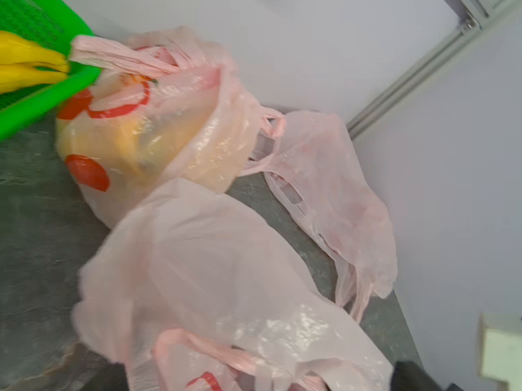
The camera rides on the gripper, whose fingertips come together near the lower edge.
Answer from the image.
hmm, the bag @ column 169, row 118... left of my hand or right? left
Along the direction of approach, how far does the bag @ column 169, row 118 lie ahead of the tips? 29.8cm
